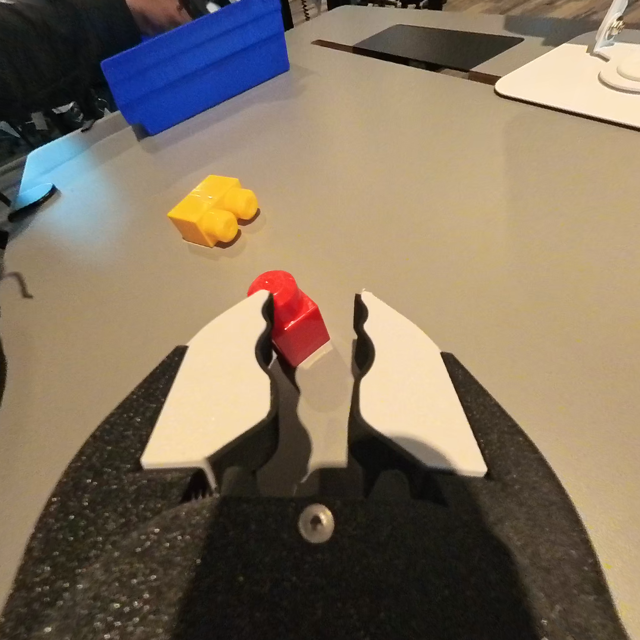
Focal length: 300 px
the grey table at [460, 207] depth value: 0.24 m
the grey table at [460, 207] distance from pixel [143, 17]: 0.54 m
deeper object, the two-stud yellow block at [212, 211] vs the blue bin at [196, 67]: the blue bin
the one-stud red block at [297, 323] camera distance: 0.17 m
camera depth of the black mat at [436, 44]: 0.43 m
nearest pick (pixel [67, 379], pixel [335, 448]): pixel [335, 448]
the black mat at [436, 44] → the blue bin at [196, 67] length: 0.36 m
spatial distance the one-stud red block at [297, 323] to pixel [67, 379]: 0.20 m
